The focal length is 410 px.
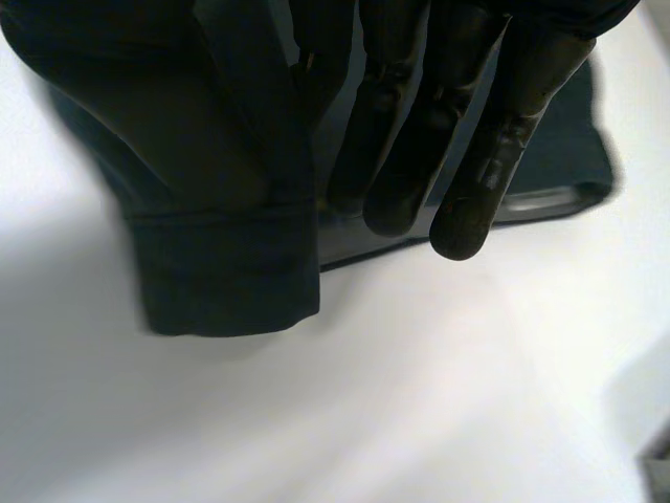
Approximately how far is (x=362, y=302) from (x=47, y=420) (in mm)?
136

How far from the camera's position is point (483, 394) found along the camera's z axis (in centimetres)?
22.5

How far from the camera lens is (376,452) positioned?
0.187m

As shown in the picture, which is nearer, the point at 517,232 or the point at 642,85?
the point at 517,232

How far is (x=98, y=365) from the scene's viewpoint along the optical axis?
0.151m

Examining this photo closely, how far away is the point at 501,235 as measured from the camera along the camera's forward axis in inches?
10.83

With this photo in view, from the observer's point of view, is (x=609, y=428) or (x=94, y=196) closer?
(x=94, y=196)

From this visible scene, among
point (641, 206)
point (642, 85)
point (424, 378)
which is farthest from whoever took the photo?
point (642, 85)

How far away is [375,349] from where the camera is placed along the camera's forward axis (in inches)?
7.96

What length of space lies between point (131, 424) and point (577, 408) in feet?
0.840

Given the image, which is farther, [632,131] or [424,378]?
[632,131]

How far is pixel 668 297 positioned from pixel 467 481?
0.936 ft

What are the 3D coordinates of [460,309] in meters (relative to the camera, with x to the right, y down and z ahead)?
(0.074, 0.035, 0.236)

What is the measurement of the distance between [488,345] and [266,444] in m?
0.140

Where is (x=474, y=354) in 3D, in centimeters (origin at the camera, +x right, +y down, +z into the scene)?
(8.0, 6.0, 23.1)

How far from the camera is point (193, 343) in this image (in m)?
0.166

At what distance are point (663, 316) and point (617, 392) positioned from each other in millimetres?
110

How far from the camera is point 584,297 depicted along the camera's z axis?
0.980ft

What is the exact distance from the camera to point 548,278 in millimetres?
285

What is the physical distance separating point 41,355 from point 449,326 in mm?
188

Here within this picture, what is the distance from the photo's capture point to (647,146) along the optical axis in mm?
439

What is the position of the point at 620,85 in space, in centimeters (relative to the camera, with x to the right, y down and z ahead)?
(32.1, -18.1, 45.4)

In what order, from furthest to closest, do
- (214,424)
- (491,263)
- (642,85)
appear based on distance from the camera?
(642,85) → (491,263) → (214,424)
